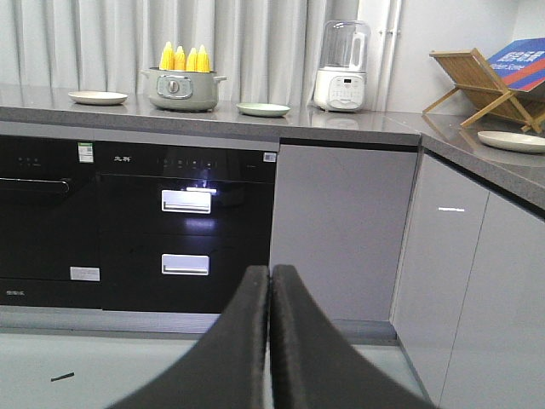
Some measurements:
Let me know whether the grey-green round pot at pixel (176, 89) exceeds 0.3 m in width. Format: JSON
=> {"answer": false}
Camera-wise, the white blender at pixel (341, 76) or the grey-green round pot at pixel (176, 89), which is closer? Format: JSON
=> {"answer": "grey-green round pot"}
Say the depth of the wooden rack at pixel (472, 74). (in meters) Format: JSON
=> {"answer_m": 1.62}
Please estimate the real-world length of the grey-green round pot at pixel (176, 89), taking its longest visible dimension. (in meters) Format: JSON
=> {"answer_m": 0.24}
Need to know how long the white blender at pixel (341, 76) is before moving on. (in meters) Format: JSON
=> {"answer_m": 0.37}
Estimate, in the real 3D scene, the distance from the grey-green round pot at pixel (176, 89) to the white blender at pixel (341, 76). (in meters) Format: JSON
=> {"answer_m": 0.69}
